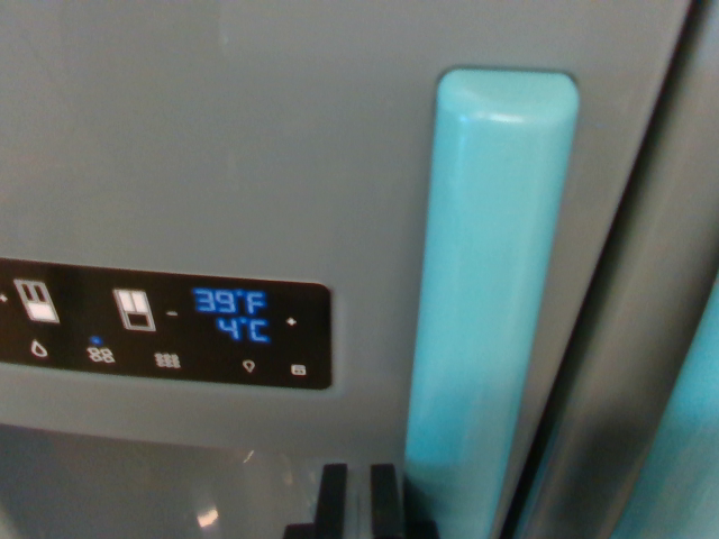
I'd like to know how much farther point (258,334) is than point (458,47) from where the camera is. Use cm. About 3.9 cm.
Are the camera and point (101,221) separated by more than 30 cm? No.
Note to self: check how much farther point (151,285) is from the camera than point (538,225). Use cm. About 3.7 cm.
Point (515,64) — depth in cm? About 11.6 cm.
How far into the scene is point (621,54), counting from the camera in cm? About 11.4 cm.
I want to know how far point (621,54) is from point (515,64). Use cm. About 1.7 cm.
